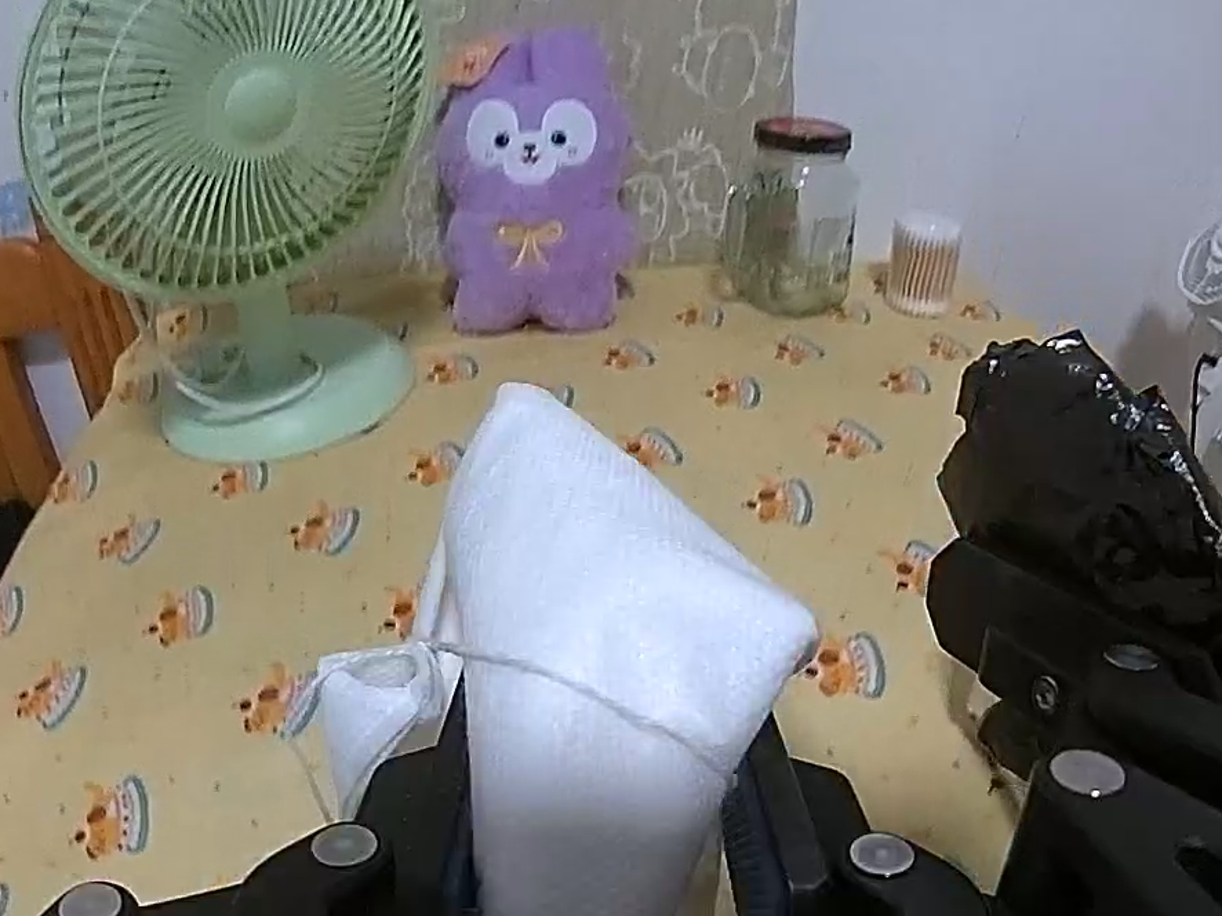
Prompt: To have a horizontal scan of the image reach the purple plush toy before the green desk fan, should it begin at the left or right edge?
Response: right

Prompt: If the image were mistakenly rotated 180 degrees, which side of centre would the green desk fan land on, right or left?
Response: right

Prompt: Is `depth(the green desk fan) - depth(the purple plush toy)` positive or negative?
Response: negative

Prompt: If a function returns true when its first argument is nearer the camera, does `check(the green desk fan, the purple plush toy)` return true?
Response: yes

